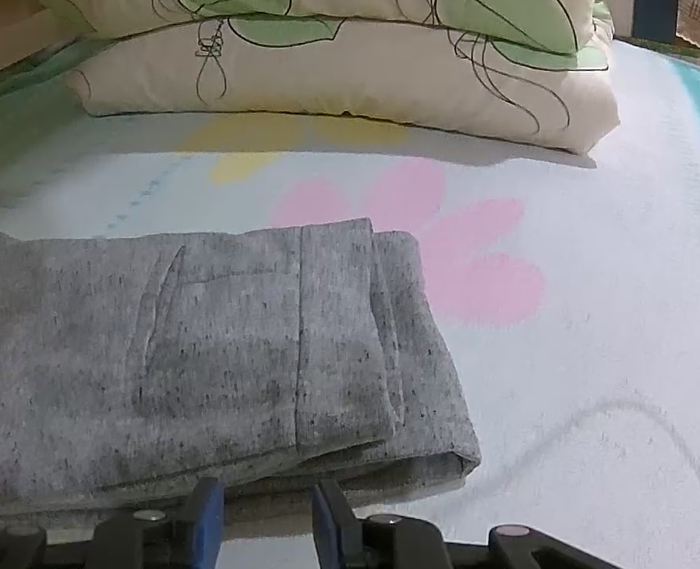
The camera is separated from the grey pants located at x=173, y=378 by 27.9 centimetres.
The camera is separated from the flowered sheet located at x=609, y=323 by 33.5 centimetres.
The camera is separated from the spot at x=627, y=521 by 22.8 centimetres.
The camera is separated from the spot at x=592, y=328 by 33.1 centimetres.
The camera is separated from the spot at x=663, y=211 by 45.1 centimetres.
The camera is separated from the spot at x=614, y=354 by 31.2 centimetres.
